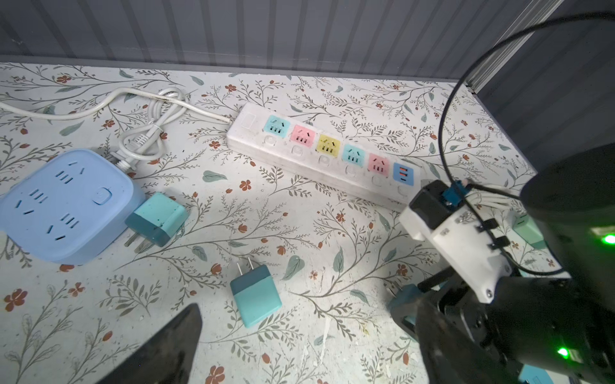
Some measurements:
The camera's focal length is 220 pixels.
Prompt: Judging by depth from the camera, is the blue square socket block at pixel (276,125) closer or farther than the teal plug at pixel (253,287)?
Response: Farther

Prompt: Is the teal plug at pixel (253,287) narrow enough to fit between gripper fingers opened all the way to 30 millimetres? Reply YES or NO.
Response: NO

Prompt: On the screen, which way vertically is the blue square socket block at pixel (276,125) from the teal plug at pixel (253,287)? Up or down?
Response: Up

